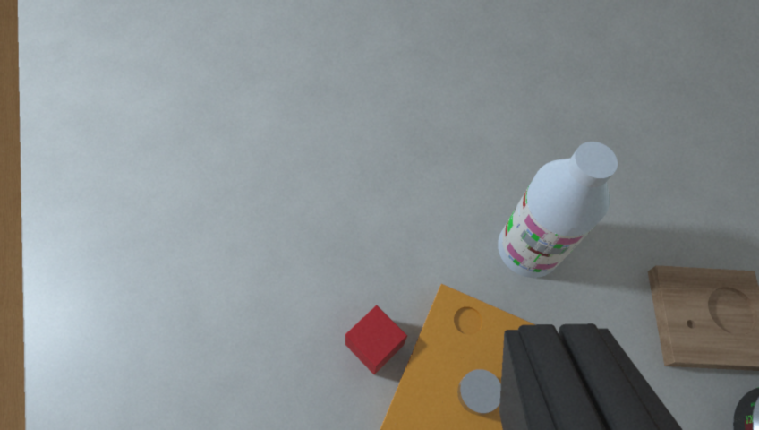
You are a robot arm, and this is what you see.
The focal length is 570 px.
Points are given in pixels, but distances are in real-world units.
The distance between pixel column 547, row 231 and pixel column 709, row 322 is 19 cm.
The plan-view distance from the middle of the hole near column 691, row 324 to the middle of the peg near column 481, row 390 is 20 cm.
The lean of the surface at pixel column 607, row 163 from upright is 90°.
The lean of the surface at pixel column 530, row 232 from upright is 0°.
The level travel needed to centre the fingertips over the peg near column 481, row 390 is 8 cm.
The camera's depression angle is 64°.
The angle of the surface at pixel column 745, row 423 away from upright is 0°.
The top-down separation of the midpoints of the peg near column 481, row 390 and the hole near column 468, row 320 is 6 cm.
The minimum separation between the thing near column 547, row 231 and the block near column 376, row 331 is 12 cm.
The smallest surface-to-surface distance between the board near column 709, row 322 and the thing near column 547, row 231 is 8 cm.
